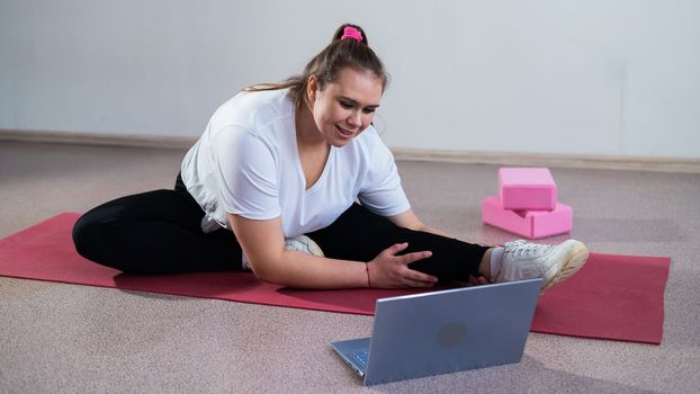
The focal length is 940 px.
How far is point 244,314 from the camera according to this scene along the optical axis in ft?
6.78

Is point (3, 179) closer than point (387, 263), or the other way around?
point (387, 263)

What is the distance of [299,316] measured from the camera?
2.04 metres

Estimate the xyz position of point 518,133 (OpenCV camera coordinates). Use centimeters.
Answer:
(67, -25, 371)

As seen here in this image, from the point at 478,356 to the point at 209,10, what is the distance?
2.61 m

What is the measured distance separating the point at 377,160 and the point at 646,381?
0.83 metres

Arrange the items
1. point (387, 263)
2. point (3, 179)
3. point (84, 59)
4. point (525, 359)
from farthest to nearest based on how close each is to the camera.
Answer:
1. point (84, 59)
2. point (3, 179)
3. point (387, 263)
4. point (525, 359)

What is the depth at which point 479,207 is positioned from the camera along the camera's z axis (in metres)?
3.09

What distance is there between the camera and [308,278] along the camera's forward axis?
212cm

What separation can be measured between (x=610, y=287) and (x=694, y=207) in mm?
983

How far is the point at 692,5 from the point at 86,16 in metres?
2.52

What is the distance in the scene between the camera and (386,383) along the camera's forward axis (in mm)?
1707

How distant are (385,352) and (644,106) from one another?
7.35 feet

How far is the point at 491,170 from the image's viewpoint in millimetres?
3656

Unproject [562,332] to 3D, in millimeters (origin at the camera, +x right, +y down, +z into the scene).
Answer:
(436, 278, 1921)

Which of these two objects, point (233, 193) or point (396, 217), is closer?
point (233, 193)

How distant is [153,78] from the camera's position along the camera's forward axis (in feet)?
13.5

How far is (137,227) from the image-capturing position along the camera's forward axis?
2.24 meters

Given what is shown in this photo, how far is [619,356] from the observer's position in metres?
1.81

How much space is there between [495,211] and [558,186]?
65 centimetres

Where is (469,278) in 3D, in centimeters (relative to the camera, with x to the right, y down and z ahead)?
(28, 19, 219)

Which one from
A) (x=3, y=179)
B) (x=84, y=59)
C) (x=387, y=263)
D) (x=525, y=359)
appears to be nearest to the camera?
(x=525, y=359)

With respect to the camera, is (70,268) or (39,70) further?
(39,70)
